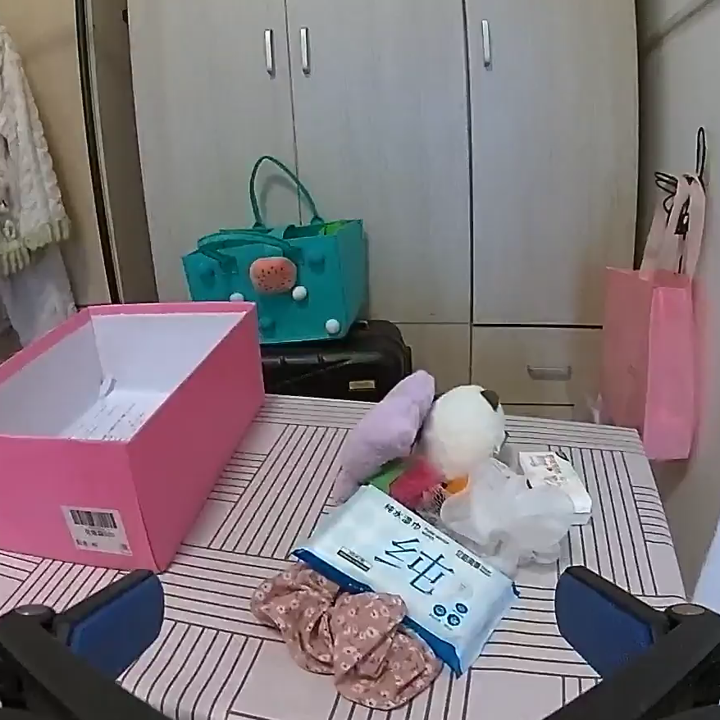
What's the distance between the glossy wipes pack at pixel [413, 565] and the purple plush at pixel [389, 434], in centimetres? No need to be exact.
11 centimetres
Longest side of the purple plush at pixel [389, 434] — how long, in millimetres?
116 millimetres
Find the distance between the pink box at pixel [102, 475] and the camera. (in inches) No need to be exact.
15 inches
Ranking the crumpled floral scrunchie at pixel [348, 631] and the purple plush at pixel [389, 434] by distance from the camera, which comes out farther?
The purple plush
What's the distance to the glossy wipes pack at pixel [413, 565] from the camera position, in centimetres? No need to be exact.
36 centimetres
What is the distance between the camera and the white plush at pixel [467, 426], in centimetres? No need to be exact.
47 centimetres
